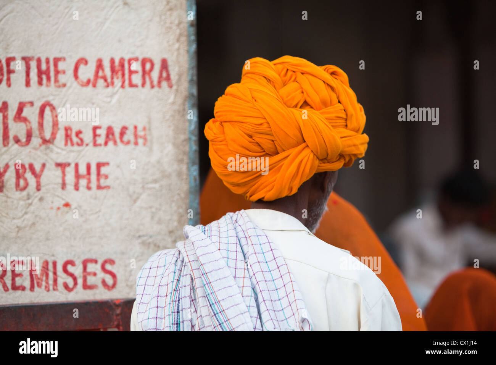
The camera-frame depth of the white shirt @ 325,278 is 122.3 centimeters.
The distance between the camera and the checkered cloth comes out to 117.0 centimeters.
